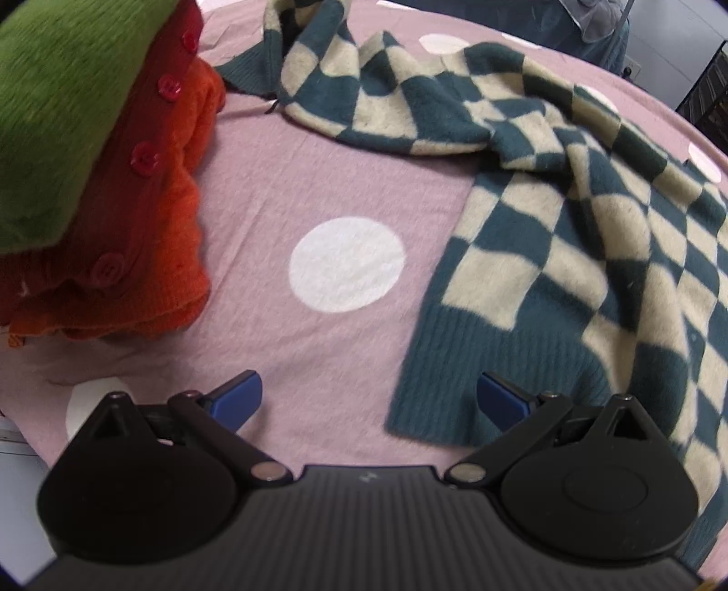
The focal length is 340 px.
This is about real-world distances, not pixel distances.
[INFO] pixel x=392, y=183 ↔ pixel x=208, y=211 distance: 13.5 cm
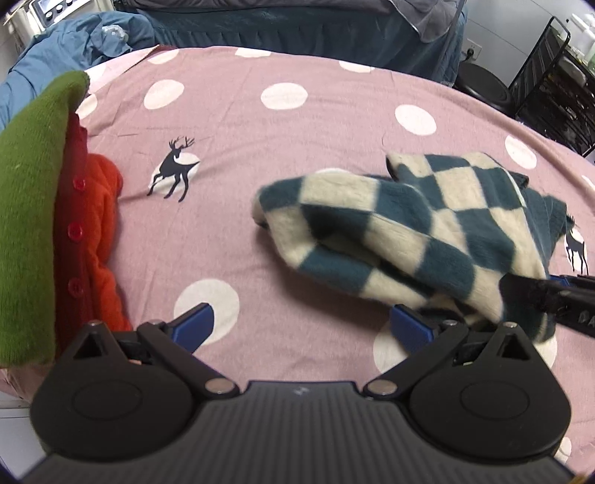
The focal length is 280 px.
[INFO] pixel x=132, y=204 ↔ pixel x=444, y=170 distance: 35.0 cm
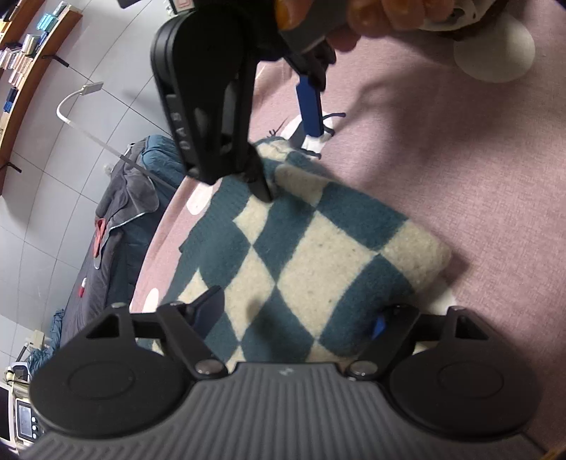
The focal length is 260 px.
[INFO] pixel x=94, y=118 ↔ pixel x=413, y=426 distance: 143.4 cm
